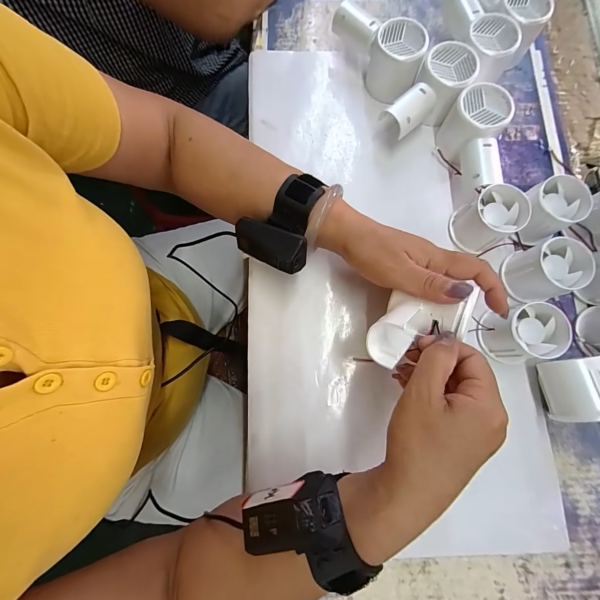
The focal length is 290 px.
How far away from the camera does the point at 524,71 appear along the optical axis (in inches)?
14.41

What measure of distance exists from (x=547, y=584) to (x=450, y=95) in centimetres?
48.1

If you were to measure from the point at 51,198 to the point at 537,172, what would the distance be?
46.6 centimetres

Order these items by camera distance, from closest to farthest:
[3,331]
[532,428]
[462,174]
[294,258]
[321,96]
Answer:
1. [3,331]
2. [294,258]
3. [532,428]
4. [462,174]
5. [321,96]

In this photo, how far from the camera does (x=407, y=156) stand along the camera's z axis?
343 mm

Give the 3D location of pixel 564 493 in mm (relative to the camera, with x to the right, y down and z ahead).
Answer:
(249, 182, 267)

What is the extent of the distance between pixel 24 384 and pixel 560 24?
672 mm

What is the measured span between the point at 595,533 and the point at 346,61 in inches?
22.44

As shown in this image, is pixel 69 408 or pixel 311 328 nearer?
pixel 69 408

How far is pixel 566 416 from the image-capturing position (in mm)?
251

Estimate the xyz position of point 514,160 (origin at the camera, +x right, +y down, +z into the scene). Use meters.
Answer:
(0.252, -0.163, 0.341)

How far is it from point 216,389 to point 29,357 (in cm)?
34.2

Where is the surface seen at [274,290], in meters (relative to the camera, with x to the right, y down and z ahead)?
(-0.026, -0.009, 0.309)

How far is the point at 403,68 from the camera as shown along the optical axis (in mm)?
322

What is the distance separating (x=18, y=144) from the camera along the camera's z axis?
0.567 feet

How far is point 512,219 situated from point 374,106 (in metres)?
0.211

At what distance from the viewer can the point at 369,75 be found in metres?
0.362

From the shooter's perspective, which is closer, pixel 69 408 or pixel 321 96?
pixel 69 408

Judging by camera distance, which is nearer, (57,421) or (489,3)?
(57,421)

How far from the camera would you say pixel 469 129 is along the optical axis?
0.300 meters

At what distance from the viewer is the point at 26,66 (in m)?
0.177

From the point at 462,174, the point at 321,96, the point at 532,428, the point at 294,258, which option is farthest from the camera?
the point at 321,96

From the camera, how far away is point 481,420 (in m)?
0.169
